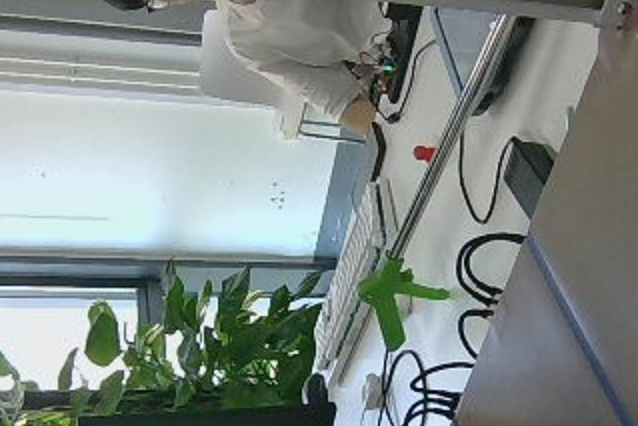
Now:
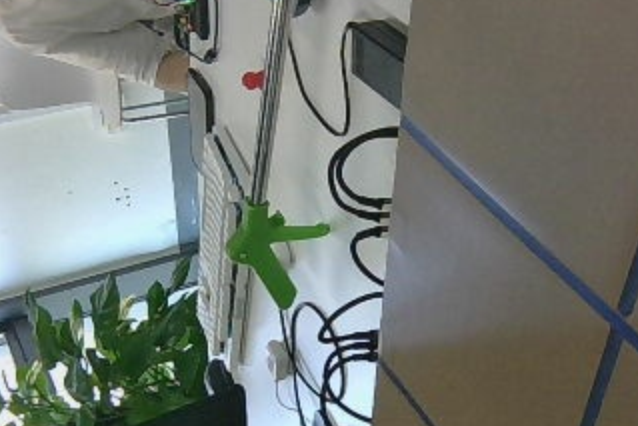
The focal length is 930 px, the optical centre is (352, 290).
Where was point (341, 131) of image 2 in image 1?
[481, 219]
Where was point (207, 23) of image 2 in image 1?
[399, 90]
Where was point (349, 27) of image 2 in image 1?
[512, 140]
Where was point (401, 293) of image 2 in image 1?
[487, 370]
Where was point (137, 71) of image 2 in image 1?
[327, 105]
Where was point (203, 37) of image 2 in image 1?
[392, 100]
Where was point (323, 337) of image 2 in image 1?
[415, 385]
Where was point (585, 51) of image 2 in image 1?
out of view
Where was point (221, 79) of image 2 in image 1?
[397, 141]
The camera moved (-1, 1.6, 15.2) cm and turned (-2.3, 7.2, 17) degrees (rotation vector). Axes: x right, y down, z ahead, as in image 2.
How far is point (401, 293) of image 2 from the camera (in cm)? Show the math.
Match in image 1: (487, 370)
Lens distortion: small
With the camera's turn undone = (487, 370) rotated by (2.3, -7.2, -17) degrees = (382, 307)
Parallax in x = 382 - 401 = -19 px
Pixels from centre = 382 - 352 = 30 px
Depth = (focal length * move right - pixels from centre * move ahead) / parallax = (930 * (-1) - 30 * 15.2) / (-19) = (-930 - 456) / (-19) = -1386 / (-19) = 72.9 cm
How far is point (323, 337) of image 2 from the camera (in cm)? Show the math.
Match in image 1: (415, 385)
Lens distortion: small
With the camera's turn undone = (415, 385) rotated by (2.3, -7.2, -17) degrees = (319, 342)
Parallax in y = 342 - 337 = 5 px, too small to triangulate
Depth by eye ~ 88.7 cm
